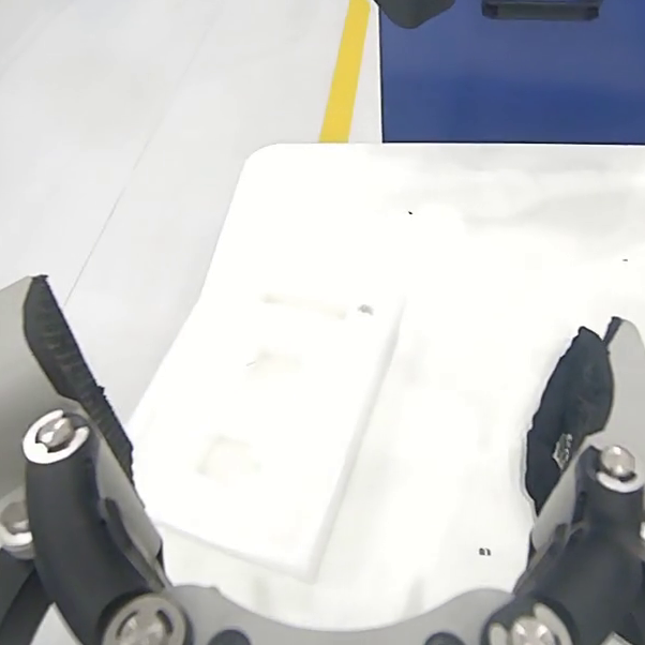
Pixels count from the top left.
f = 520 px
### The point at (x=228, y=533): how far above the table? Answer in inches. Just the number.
1.5

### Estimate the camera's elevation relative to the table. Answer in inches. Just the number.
18.0

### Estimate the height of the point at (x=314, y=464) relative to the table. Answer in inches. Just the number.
1.5

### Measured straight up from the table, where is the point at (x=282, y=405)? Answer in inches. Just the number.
1.3

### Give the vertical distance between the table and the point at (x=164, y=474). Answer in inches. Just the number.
1.5

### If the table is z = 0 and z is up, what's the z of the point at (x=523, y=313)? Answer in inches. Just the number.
0.0

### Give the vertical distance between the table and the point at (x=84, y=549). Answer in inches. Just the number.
15.1

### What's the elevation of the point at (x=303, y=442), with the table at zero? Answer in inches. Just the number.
1.4

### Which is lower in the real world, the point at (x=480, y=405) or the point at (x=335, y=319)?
point at (x=480, y=405)

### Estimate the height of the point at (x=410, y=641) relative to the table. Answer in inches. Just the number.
15.2

